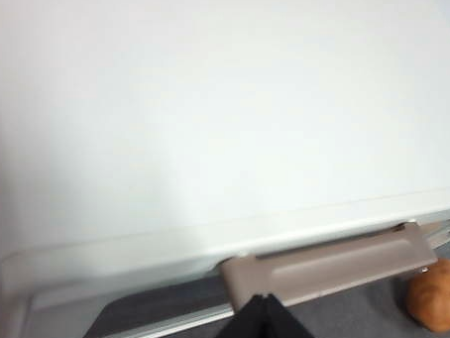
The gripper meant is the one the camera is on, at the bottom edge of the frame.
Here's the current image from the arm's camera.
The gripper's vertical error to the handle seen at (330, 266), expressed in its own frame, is 2.9 centimeters down.
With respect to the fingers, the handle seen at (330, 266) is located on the right.
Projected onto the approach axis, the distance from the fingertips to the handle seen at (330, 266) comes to 9.5 centimeters.
